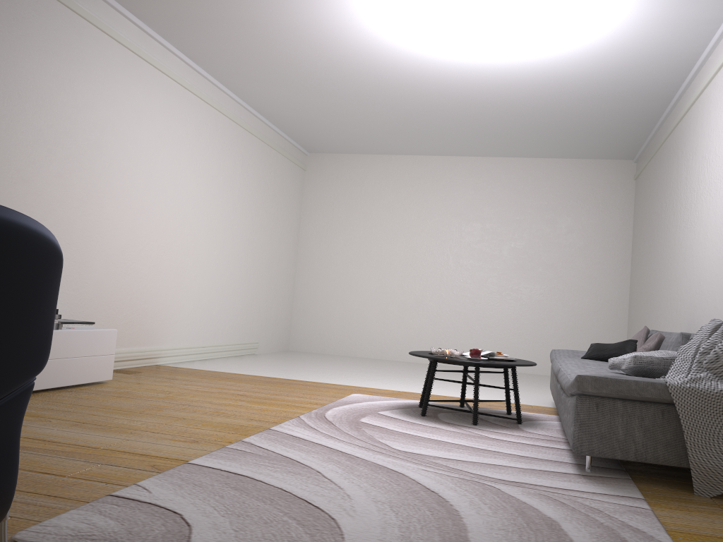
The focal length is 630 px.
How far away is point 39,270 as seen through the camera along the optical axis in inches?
26.6

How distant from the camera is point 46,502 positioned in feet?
6.91

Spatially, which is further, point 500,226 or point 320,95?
point 500,226

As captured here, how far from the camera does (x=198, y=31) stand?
5856mm

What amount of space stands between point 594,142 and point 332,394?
17.3 feet

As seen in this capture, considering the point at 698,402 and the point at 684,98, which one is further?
the point at 684,98

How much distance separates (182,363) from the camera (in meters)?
6.88

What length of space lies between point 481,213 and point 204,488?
7.65 metres

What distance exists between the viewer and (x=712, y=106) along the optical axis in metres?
5.28

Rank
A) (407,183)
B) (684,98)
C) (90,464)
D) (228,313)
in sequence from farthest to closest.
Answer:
(407,183) > (228,313) > (684,98) > (90,464)

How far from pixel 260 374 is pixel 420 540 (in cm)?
462

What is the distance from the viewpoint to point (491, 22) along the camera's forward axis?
5221 mm

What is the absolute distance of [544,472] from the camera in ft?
9.97

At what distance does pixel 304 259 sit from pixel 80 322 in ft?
18.4

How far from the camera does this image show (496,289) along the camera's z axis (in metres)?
9.37

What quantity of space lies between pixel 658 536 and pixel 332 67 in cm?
546

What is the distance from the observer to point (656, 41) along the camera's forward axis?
533 cm

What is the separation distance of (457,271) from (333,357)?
2.27m

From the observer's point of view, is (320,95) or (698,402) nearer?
(698,402)

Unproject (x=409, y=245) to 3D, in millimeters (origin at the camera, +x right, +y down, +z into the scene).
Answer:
(351, -411, 9712)

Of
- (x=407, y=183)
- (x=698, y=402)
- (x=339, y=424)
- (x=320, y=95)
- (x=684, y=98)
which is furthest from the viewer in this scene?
(x=407, y=183)

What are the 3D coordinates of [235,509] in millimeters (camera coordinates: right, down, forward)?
(-519, 817, 2151)

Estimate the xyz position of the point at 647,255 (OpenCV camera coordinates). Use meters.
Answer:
(3.24, -0.20, 7.78)
